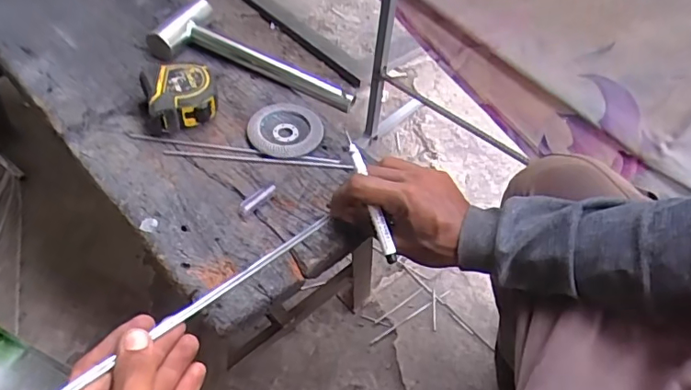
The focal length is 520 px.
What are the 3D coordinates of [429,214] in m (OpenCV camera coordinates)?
(0.072, 0.017, 0.441)

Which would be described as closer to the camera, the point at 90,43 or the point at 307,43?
the point at 90,43

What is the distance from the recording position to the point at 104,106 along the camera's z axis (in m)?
0.578

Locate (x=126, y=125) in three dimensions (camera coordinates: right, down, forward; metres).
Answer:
(-0.239, -0.076, 0.562)

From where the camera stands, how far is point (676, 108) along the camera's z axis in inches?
31.47

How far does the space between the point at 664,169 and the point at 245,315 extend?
67.7 centimetres

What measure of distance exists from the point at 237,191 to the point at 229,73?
0.184 metres

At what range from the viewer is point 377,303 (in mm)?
913

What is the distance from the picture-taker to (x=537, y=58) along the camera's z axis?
868 mm

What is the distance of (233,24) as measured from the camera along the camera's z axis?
133.0cm

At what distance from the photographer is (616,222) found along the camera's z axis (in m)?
0.394

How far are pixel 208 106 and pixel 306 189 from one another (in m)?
0.141

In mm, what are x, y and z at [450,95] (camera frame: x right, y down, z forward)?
(254, -241, 1246)

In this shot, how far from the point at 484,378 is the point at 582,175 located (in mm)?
469

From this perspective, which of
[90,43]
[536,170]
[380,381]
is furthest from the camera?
[380,381]

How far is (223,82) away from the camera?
627 millimetres

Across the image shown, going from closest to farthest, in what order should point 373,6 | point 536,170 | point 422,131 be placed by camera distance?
point 536,170
point 422,131
point 373,6

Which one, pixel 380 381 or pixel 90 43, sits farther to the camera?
pixel 380 381

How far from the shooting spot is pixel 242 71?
2.084 feet

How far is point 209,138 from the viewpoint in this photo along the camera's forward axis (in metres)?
0.567

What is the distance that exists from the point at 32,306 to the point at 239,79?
54.1cm

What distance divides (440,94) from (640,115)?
0.515 m

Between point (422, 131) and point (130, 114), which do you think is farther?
point (422, 131)
